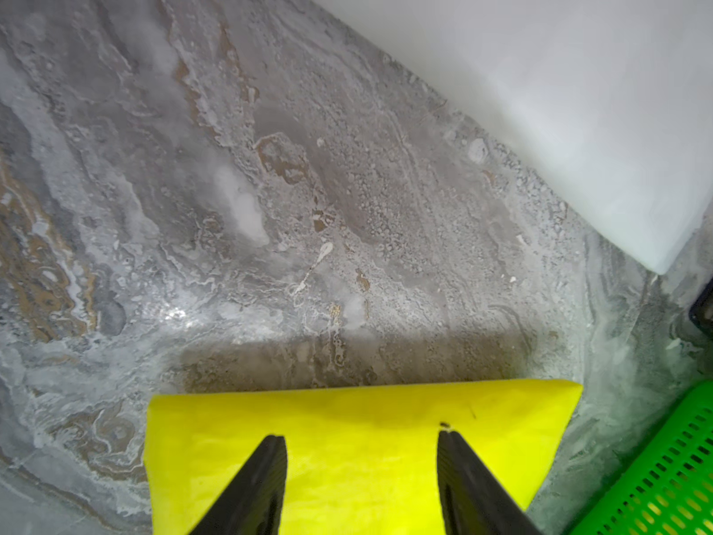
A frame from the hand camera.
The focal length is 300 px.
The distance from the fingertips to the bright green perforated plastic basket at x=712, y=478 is 27.0 cm.
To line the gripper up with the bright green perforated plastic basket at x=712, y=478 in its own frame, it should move 23.5 cm right and 12.0 cm down.
